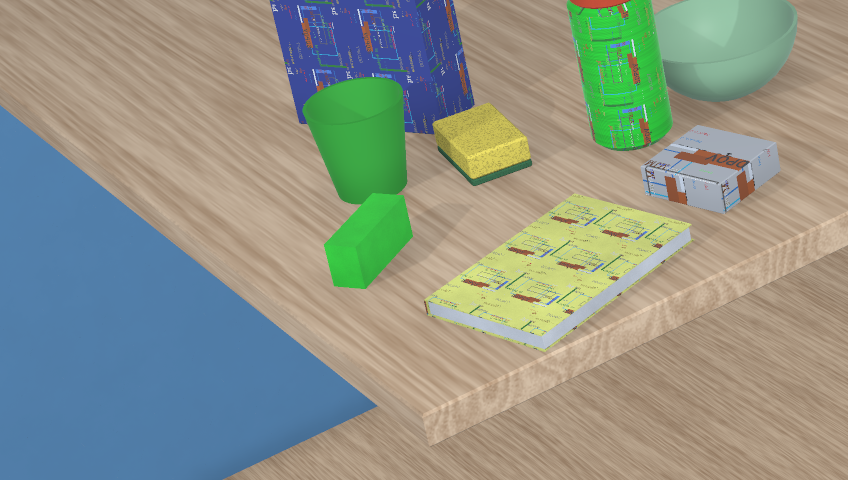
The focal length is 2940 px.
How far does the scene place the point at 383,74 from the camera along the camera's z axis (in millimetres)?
2588

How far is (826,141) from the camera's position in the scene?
2.441m

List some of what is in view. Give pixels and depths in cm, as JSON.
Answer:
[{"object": "sponge", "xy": [482, 144], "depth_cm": 249.5}, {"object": "block", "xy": [368, 241], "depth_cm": 237.4}]

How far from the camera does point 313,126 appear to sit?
2474mm

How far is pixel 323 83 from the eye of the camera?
262.8 cm

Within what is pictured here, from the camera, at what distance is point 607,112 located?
247.6cm

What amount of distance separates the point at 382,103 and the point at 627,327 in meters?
0.378

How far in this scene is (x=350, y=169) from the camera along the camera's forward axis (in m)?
2.484

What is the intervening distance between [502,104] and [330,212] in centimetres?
21.3

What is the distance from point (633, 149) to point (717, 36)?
173 millimetres

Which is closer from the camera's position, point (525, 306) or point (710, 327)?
point (525, 306)

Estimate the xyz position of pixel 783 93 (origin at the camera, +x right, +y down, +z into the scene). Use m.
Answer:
(0.310, -0.126, 2.532)

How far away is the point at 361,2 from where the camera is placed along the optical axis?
255.8 cm

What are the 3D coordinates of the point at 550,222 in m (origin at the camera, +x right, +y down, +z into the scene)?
(0.103, -0.014, 2.380)

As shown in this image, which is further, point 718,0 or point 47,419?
point 47,419

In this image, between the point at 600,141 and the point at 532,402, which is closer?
the point at 600,141

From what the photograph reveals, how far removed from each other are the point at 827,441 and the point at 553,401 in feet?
1.271

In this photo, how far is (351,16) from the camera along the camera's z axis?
2.572 m
